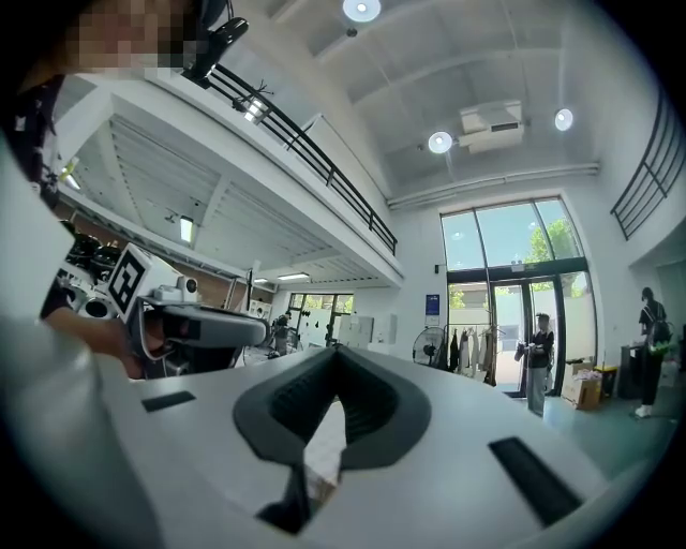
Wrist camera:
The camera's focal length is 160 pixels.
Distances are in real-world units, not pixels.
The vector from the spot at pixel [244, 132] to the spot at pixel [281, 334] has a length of 547 cm.
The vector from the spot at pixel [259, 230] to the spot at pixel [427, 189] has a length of 455 cm.
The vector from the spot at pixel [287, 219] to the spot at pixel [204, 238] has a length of 245 cm.
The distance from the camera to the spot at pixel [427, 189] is 413 cm.
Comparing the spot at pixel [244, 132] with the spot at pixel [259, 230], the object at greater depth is the spot at pixel [259, 230].
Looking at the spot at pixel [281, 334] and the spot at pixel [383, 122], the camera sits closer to the spot at pixel [383, 122].
